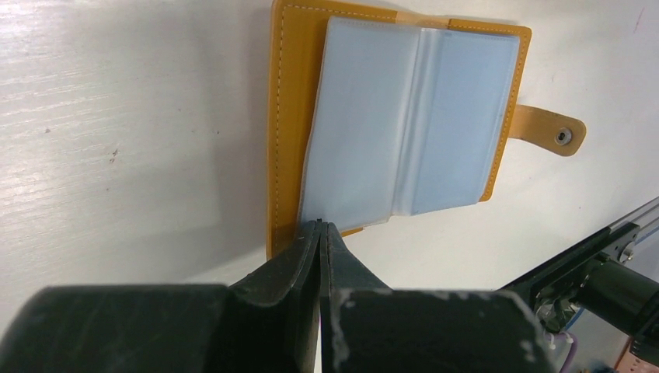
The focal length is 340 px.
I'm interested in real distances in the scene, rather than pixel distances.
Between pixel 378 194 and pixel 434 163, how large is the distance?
0.04 m

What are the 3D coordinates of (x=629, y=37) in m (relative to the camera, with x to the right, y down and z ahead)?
(0.219, -0.114, 0.248)

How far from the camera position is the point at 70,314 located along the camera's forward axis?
3.2cm

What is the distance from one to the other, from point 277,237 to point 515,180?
0.19 m

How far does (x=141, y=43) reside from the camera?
11.0 centimetres

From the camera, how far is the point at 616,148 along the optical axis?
311 mm

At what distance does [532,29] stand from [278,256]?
0.20 meters

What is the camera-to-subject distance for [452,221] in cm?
23.0

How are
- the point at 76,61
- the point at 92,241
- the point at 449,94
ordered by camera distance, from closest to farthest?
the point at 76,61 → the point at 92,241 → the point at 449,94

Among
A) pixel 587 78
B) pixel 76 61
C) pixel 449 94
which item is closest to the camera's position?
pixel 76 61

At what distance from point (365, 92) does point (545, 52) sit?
146 mm

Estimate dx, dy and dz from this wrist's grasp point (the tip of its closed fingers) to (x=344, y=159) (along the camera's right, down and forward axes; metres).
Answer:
(0.009, -0.030, -0.006)

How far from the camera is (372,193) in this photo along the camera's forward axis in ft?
0.53

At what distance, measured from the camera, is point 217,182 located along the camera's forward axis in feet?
0.46

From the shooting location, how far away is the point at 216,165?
0.449 feet

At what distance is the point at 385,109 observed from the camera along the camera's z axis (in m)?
0.15

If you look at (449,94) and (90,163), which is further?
(449,94)

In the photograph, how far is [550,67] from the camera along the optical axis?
8.55 inches

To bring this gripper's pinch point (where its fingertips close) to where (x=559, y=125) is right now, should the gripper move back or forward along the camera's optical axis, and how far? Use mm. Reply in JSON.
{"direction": "forward", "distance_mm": 34}

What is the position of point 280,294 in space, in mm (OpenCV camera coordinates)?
(-11, 22, 70)

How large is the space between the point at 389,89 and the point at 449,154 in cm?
5.3

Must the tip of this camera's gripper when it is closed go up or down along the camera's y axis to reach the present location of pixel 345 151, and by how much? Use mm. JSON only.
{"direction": "up", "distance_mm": 33}

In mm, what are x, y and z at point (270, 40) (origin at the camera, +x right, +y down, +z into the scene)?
(-24, -56, 126)

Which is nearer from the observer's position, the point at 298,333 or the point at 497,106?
the point at 298,333

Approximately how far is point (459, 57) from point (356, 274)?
0.398ft

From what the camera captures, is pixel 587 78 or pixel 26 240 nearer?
pixel 26 240

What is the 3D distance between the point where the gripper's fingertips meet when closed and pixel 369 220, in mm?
29
